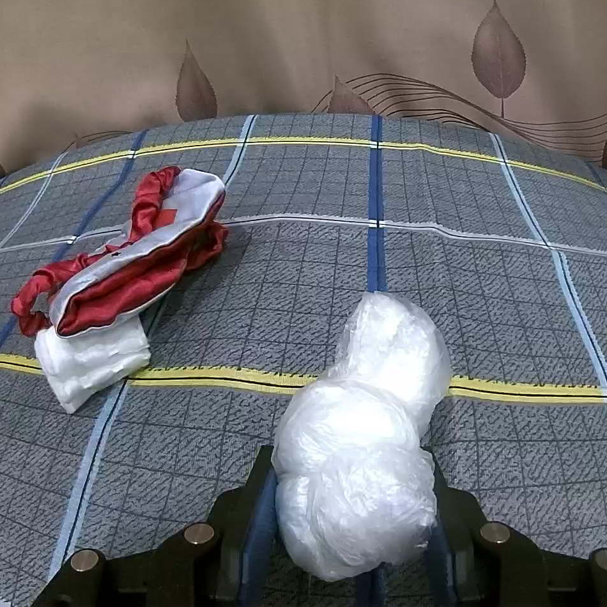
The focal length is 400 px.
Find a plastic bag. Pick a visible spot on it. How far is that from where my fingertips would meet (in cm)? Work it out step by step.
Where the fingertips would meet: pixel (348, 466), depth: about 12.9 cm
Plastic bag: pixel (355, 500), depth: about 8.5 cm
Forward = object depth - fingertip depth = 8.5 - 12.9 = -4.4 cm
Right of the fingertips: about 0.1 cm
Down from the fingertips: about -0.4 cm
Straight-line distance = sqrt(forward^2 + right^2 + down^2) = sqrt((-4.4)^2 + 0.1^2 + (-0.4)^2) = 4.4 cm
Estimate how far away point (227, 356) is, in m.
0.151
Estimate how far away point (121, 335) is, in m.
0.136
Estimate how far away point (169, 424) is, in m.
0.131
